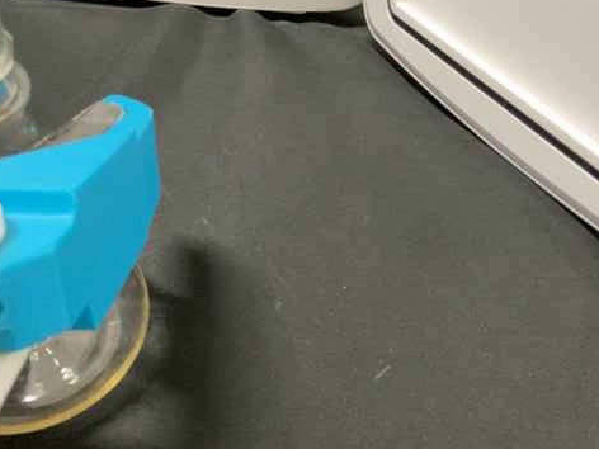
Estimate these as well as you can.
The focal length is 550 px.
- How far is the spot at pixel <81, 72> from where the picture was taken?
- around 0.314 m
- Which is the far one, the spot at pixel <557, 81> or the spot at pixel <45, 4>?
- the spot at pixel <45, 4>
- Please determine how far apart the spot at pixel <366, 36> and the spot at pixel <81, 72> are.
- around 0.189 m
